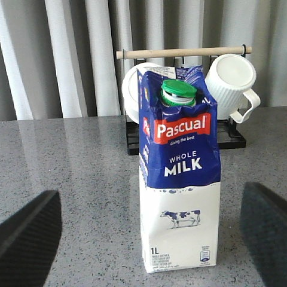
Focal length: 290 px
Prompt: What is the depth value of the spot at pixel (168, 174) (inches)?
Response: Roughly 9.9 in from the viewpoint.

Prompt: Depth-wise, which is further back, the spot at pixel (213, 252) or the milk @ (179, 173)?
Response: The spot at pixel (213, 252) is the more distant one.

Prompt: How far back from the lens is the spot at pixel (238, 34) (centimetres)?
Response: Looks like 63.4 cm.

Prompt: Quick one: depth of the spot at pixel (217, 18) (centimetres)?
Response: 65.4 cm.

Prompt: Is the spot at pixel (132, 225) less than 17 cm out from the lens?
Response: No

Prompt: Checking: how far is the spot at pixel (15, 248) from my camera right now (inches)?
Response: Approximately 3.3 in.

